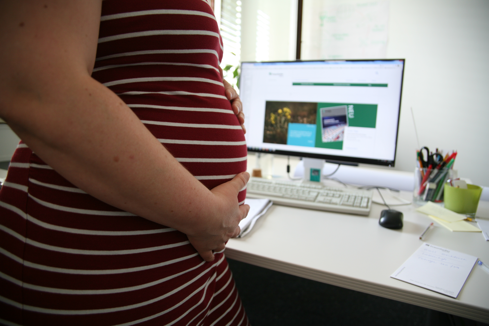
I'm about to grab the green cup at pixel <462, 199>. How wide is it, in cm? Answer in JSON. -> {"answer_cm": 9.9}
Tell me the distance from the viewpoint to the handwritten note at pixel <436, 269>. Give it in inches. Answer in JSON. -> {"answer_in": 27.1}
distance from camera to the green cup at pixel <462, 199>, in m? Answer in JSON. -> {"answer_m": 0.943}
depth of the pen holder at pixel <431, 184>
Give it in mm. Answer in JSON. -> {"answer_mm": 1030}
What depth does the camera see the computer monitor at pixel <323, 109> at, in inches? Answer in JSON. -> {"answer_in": 43.5}
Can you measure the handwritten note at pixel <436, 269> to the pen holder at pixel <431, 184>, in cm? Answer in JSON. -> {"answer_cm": 41.5}
